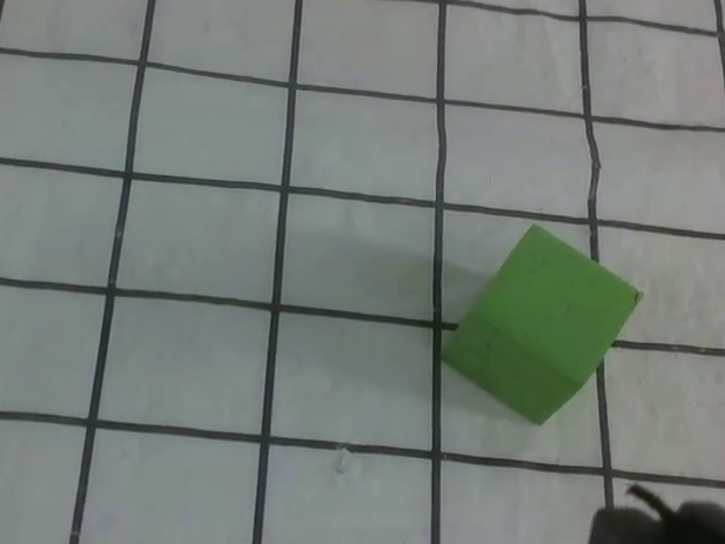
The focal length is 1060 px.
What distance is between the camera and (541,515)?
11.63 inches

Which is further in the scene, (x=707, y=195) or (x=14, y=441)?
(x=707, y=195)

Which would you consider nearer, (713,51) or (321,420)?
(321,420)

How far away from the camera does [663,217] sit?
1.138 feet

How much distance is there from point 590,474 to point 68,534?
144 mm

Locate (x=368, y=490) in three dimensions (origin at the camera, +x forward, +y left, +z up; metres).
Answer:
(0.289, -0.002, -0.060)

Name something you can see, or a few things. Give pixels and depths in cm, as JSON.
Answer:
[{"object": "green cube", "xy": [541, 320], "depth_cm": 28.1}]

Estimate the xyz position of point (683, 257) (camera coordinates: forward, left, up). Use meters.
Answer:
(0.342, -0.098, 0.004)

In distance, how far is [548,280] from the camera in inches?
11.25

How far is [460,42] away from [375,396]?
5.13 inches

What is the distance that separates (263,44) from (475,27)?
0.072 meters

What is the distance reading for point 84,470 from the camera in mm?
276

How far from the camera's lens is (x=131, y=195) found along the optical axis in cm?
31.5

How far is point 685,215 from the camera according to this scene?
349 mm

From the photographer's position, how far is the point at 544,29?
372 mm

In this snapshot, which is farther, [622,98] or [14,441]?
[622,98]

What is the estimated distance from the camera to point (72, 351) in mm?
290

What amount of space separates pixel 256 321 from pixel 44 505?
0.259ft
